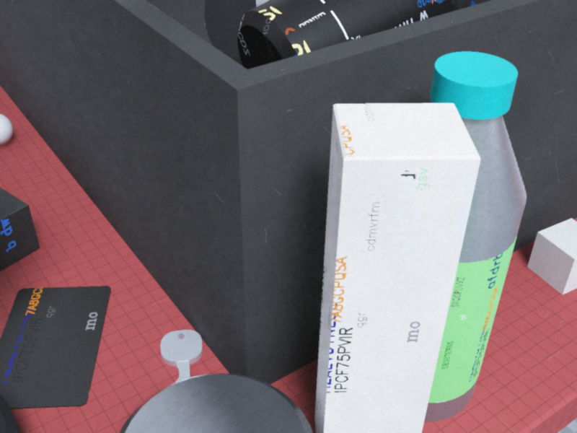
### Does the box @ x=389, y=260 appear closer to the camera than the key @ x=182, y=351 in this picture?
yes

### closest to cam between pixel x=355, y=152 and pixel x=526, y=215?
pixel x=355, y=152

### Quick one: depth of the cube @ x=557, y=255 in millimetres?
400 millimeters

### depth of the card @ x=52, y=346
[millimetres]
368 millimeters

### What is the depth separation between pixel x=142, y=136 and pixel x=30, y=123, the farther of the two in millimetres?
216 millimeters

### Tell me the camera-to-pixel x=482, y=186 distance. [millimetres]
259 millimeters

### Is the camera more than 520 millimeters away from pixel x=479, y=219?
no

